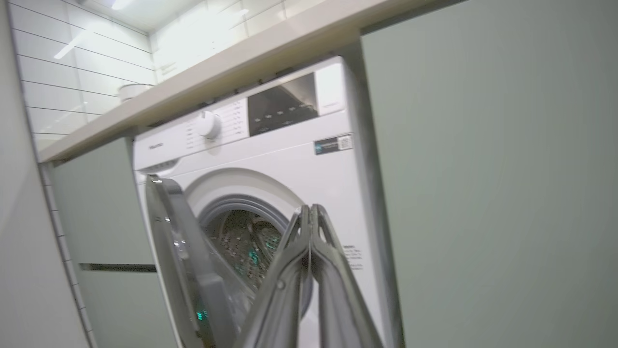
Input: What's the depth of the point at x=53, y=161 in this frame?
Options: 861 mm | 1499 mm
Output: 861 mm
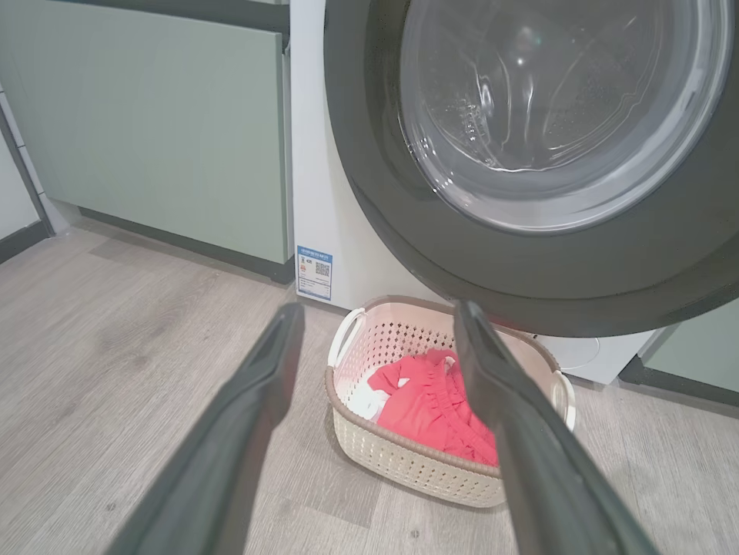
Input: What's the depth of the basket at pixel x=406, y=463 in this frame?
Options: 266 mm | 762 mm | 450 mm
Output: 450 mm
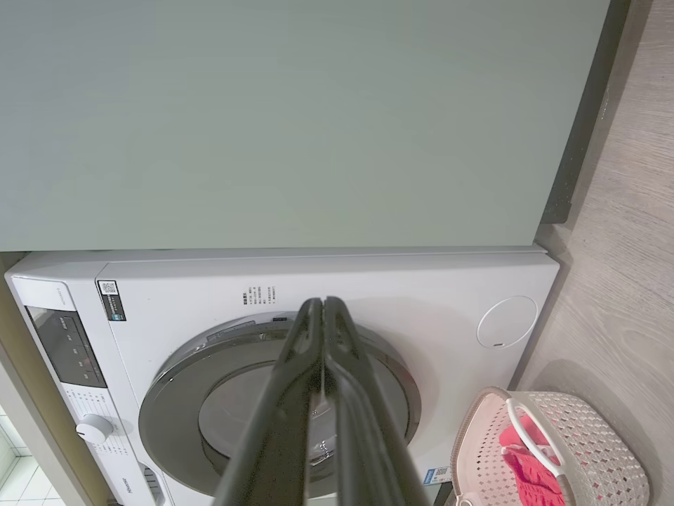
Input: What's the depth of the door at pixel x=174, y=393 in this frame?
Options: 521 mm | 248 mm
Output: 521 mm
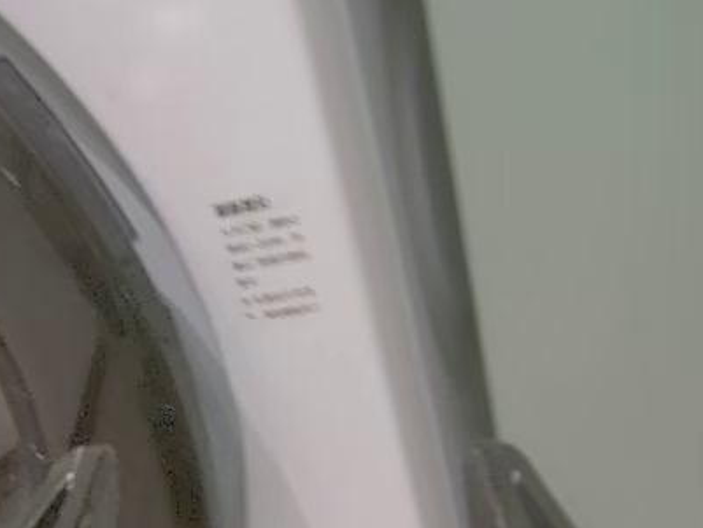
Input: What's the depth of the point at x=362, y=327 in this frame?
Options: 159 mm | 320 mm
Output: 320 mm
